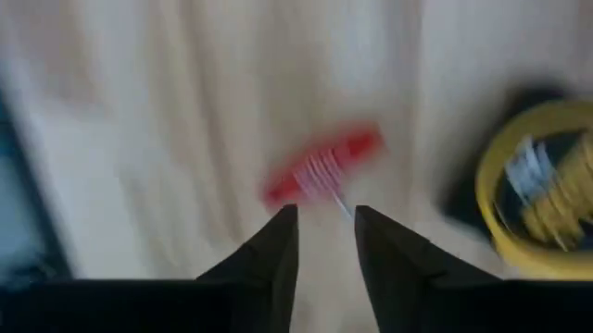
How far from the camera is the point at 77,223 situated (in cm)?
19.3

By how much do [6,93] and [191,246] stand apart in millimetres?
136

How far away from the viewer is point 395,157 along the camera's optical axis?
0.169 metres

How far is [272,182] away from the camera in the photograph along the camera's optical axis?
17.7 cm

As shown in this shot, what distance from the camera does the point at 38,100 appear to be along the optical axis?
0.169 m

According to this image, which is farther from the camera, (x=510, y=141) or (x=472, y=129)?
(x=472, y=129)

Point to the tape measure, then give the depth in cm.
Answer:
(537,193), 11.7 cm

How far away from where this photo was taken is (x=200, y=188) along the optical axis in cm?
18.1

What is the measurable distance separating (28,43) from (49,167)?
0.071 metres

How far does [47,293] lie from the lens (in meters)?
0.035

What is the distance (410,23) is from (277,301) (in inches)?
5.67

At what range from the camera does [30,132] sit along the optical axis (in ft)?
0.575

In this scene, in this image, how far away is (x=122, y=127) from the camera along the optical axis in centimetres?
17.1

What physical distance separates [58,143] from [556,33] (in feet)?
0.905

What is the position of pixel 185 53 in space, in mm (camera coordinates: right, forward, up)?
(-60, 157, 61)

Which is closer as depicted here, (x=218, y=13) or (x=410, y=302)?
(x=410, y=302)

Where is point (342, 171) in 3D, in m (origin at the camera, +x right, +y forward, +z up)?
(0.023, 0.163, -0.002)

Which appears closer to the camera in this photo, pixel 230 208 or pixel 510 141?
pixel 510 141
